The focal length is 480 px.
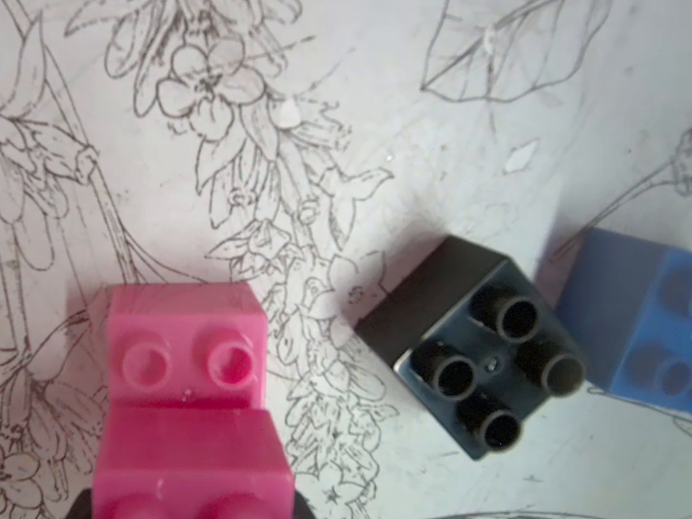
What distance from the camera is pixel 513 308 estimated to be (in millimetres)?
114

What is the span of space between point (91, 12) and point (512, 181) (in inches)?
4.00

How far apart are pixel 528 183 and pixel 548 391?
45 mm

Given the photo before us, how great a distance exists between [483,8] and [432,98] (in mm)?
20

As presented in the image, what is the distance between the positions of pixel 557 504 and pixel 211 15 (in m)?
0.153

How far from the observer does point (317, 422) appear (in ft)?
0.422

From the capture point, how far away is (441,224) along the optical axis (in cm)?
12.7

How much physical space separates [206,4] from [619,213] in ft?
0.359

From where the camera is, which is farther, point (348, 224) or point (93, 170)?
point (348, 224)

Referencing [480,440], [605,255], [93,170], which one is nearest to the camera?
[93,170]

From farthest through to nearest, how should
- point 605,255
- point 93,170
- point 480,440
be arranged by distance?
point 605,255
point 480,440
point 93,170

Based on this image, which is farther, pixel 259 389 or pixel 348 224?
pixel 348 224

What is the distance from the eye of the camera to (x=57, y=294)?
0.318ft

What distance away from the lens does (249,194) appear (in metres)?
0.108

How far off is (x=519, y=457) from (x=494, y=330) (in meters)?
0.058

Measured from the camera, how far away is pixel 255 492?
7.7cm

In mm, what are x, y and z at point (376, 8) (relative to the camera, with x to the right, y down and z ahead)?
(5, -50, 109)

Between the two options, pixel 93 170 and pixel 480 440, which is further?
pixel 480 440

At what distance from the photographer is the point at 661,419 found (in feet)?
0.543

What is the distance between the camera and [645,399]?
13.2cm

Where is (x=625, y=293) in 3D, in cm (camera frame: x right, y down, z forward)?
(5.7, 0.7, 13.0)

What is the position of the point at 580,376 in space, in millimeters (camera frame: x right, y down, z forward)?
(44, 22, 118)

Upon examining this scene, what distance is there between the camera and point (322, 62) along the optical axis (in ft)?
0.352
